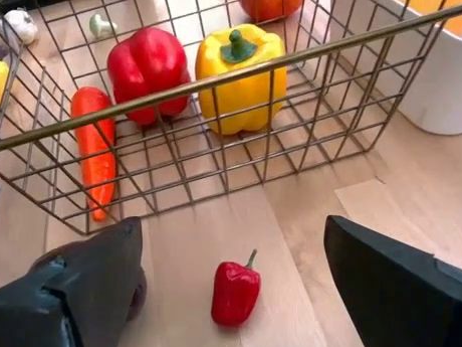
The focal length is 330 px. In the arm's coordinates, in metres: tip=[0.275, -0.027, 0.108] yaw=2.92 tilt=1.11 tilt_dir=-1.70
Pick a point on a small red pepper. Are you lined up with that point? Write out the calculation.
Small red pepper: pixel (234, 291)
Where the gripper would land if it went straight down: (255, 340)
Gap right in the image ≈ -0.008 m
Gap up in the image ≈ 0.019 m
Image right, in the arm's axes = (cos(yaw), sin(yaw)) = (cos(2.92), sin(2.92)) = (-0.976, 0.220)
Image up, in the arm's axes = (-sin(yaw), cos(yaw)) = (-0.220, -0.976)
Move = gap right * image right + gap up * image up = -0.008 * (-0.976, 0.220) + 0.019 * (-0.220, -0.976) = (0.004, -0.020) m
Target = tip + move = (0.275, -0.027) + (0.004, -0.020) = (0.279, -0.047) m
Distance to move = sqrt(0.004^2 + (-0.020)^2) = 0.02040 m
Lined up (within 0.02 m)? 0.02040 >= 0.02, so no
